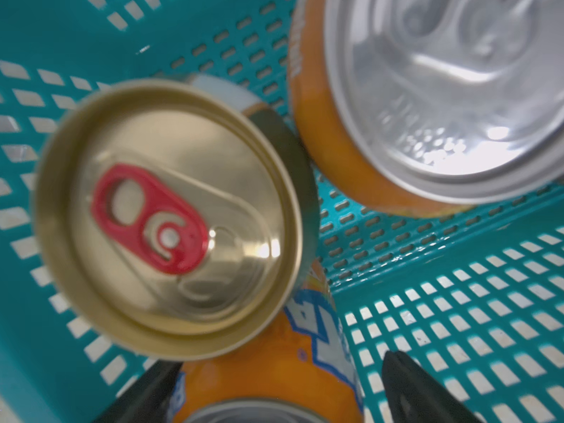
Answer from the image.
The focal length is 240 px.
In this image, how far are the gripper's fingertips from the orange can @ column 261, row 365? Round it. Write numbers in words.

four centimetres

